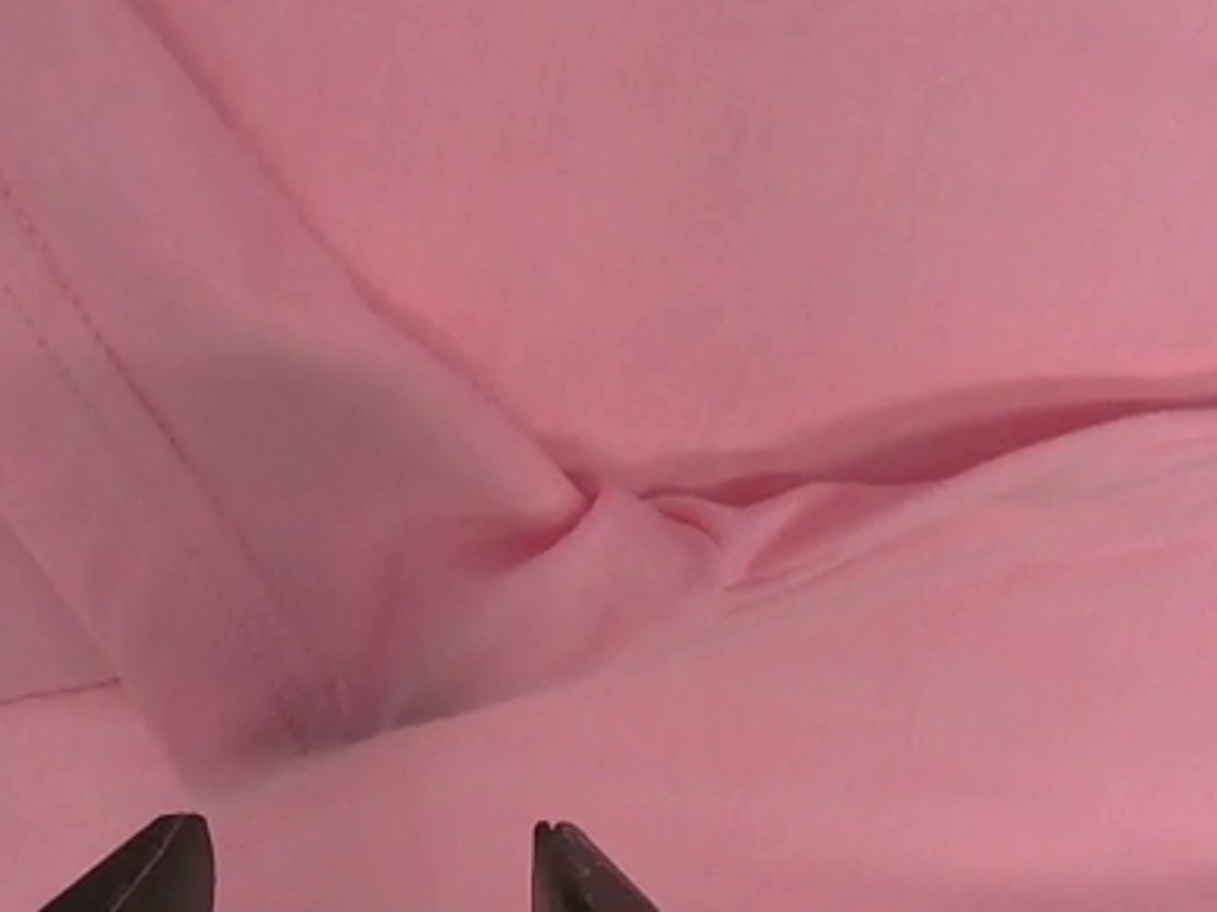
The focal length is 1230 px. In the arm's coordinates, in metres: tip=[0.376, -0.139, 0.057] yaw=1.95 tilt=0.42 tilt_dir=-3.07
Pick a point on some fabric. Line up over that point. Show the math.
Fabric: pixel (740, 375)
Going straight down, the gripper lands at: (339, 677)
Gap right in the image ≈ 0.058 m
Gap up in the image ≈ 0.046 m
Image right, in the arm's axes = (cos(yaw), sin(yaw)) = (cos(1.95), sin(1.95)) = (-0.370, 0.929)
Image up, in the arm's axes = (-sin(yaw), cos(yaw)) = (-0.929, -0.370)
Move = gap right * image right + gap up * image up = 0.058 * (-0.370, 0.929) + 0.046 * (-0.929, -0.370) = (-0.064, 0.037) m
Goal = tip + move = (0.376, -0.139) + (-0.064, 0.037) = (0.312, -0.102) m
Distance to move = sqrt((-0.064)^2 + 0.037^2) = 0.074 m
Already lined up (within 0.02 m)? 0.074 >= 0.02, so no
